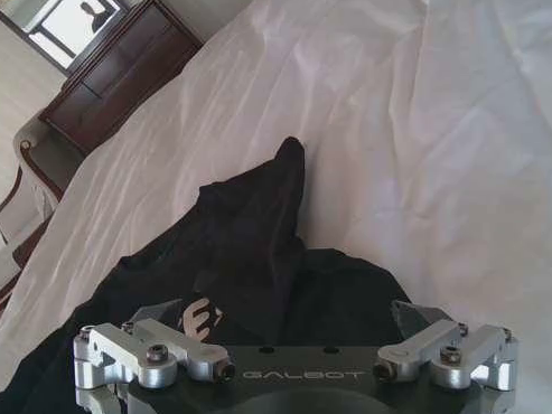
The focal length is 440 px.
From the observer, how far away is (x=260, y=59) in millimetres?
866

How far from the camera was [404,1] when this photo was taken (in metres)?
0.595

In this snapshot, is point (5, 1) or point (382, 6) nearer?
point (382, 6)

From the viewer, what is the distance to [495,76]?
361 mm

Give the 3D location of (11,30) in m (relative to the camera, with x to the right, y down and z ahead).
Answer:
(-1.873, -1.252, 3.047)

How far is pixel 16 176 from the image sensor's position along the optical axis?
3.567 metres

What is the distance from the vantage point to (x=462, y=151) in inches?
13.42

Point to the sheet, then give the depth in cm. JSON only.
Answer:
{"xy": [451, 104], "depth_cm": 37.5}

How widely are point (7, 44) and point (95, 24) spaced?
651mm

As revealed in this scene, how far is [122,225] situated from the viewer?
2.589 feet

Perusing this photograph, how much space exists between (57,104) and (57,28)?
2.086 feet

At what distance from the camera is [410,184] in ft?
1.192

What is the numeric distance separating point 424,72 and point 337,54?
229 millimetres

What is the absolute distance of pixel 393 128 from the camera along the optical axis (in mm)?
418

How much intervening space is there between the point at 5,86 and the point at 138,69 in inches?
45.64

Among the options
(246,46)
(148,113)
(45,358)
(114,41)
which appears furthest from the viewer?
(114,41)

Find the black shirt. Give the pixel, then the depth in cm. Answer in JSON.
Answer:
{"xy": [240, 248], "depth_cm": 44.9}

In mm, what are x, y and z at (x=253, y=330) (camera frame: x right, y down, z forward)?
(-19, 104, 366)

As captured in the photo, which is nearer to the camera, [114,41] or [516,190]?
[516,190]
